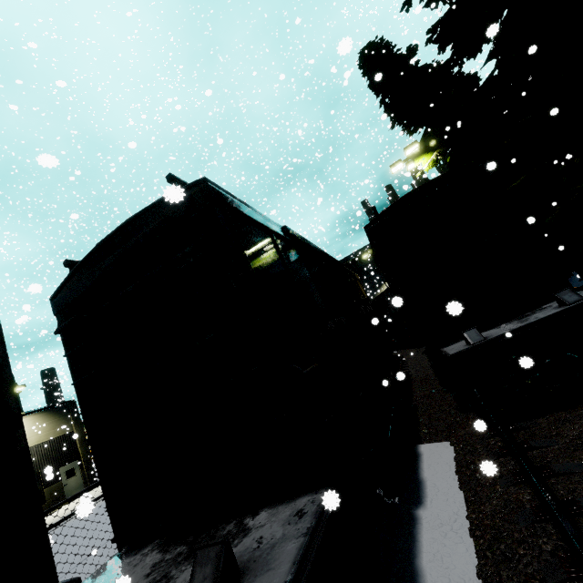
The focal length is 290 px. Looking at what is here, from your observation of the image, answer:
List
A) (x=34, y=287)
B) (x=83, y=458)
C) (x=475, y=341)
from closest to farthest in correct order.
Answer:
(x=34, y=287) → (x=475, y=341) → (x=83, y=458)

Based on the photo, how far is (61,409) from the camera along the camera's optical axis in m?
26.5

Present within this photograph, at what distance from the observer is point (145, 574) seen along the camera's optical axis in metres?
2.63

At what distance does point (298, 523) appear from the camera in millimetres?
2305

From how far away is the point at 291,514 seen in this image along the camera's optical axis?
2.49 m

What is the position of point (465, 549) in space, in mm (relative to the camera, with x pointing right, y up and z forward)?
(1950, -2902, 3275)

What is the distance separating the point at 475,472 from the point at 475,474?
0.05 metres

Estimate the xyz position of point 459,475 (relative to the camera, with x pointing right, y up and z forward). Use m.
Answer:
(2.68, -2.92, 4.64)

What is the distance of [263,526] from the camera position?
2.51 m

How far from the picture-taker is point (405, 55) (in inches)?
582

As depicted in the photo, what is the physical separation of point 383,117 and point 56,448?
33595mm

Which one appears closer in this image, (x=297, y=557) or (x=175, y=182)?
(x=297, y=557)

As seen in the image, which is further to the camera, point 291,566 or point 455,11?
point 455,11

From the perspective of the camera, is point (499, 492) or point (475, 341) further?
point (475, 341)

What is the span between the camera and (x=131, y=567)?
2.91 metres

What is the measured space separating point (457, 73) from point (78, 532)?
35.2m

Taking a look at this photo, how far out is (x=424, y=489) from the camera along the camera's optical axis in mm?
4566

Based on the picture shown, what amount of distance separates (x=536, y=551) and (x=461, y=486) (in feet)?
5.18

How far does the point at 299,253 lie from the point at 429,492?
451 cm

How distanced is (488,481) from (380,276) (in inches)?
1994

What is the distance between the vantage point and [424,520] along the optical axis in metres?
3.90

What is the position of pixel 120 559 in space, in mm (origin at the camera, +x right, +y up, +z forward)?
(-1880, -2953, 3209)

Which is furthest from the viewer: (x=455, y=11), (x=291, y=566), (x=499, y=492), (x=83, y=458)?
(x=83, y=458)
